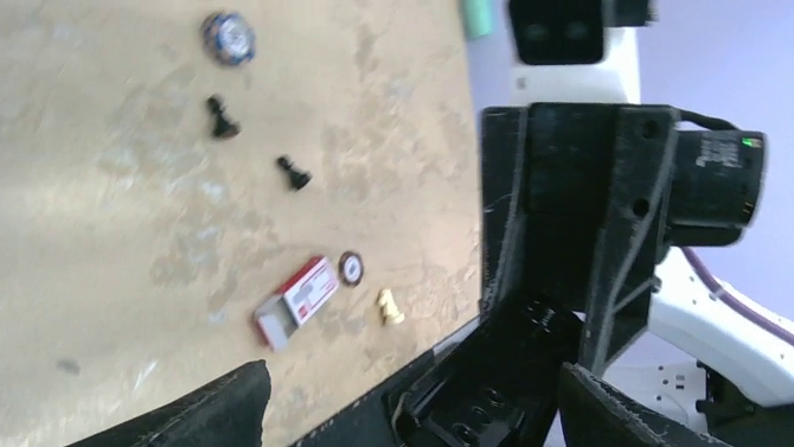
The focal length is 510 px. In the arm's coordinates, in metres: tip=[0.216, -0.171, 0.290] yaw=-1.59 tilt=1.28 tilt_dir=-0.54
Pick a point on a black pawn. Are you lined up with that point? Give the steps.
Black pawn: at (298, 177)
Going straight down, the gripper lands at: (1, 361)
Gap right in the image ≈ 0.204 m
Gap up in the image ≈ 0.172 m
Image right, in the arm's axes = (cos(yaw), sin(yaw)) = (cos(-1.59), sin(-1.59)) = (-0.019, -1.000)
Image up, in the arm's axes = (-sin(yaw), cos(yaw)) = (1.000, -0.019)
Move = gap right × image right + gap up × image up = 0.204 × (-0.019, -1.000) + 0.172 × (1.000, -0.019) = (0.168, -0.207) m
New position = tip + move = (0.216, -0.171) + (0.168, -0.207) = (0.384, -0.378) m
Length of the move = √(0.168² + (-0.207)²) = 0.267 m
Lined up (within 0.02 m)? 0.267 ≥ 0.02, so no
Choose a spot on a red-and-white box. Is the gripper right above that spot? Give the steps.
Red-and-white box: at (308, 287)
Going straight down, the gripper lands at: (1, 361)
Gap right in the image ≈ 0.228 m
Gap up in the image ≈ 0.070 m
Image right, in the arm's axes = (cos(yaw), sin(yaw)) = (cos(-1.59), sin(-1.59)) = (-0.019, -1.000)
Image up, in the arm's axes = (-sin(yaw), cos(yaw)) = (1.000, -0.019)
Move = gap right × image right + gap up × image up = 0.228 × (-0.019, -1.000) + 0.070 × (1.000, -0.019) = (0.066, -0.229) m
New position = tip + move = (0.216, -0.171) + (0.066, -0.229) = (0.282, -0.400) m
Length of the move = √(0.066² + (-0.229)²) = 0.238 m
Lined up (within 0.02 m)? 0.238 ≥ 0.02, so no
